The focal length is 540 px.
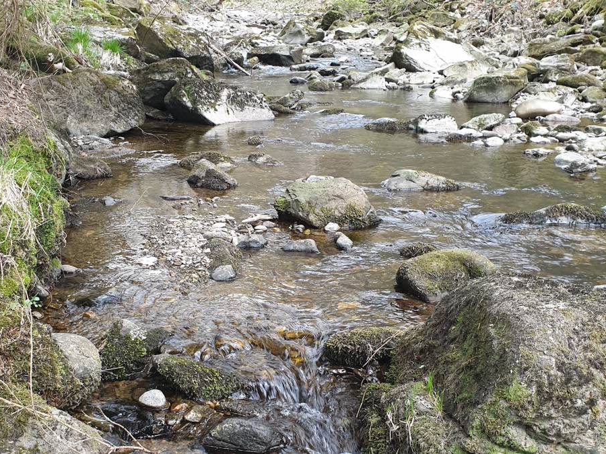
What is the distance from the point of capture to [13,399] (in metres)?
2.37

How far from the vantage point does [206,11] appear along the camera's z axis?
649 centimetres

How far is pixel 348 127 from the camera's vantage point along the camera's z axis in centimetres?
1209

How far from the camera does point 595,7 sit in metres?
18.6

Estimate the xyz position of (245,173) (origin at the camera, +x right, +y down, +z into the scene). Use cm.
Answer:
(-92, -86, 861)

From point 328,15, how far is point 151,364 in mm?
32515

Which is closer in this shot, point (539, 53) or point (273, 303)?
point (273, 303)

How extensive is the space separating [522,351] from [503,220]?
4.52 metres

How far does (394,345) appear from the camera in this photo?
360cm

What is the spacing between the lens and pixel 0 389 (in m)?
2.39

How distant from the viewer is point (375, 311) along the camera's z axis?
4438mm

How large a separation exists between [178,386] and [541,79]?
54.7ft

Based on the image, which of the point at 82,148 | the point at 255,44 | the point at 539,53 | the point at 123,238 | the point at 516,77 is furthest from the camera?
the point at 255,44

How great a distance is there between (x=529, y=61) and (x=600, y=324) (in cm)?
1756

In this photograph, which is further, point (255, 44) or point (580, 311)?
point (255, 44)

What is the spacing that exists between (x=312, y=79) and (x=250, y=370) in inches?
661

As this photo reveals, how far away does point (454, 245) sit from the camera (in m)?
5.96

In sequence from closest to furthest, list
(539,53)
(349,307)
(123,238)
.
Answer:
(349,307) → (123,238) → (539,53)

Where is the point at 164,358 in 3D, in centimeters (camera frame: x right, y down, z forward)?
(-88, 84, 343)

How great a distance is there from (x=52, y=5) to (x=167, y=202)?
2.60m

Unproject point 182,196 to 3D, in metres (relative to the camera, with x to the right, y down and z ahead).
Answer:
(-1.65, -0.42, 7.33)

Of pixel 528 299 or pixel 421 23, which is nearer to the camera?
pixel 528 299

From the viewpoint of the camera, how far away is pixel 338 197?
6578 millimetres
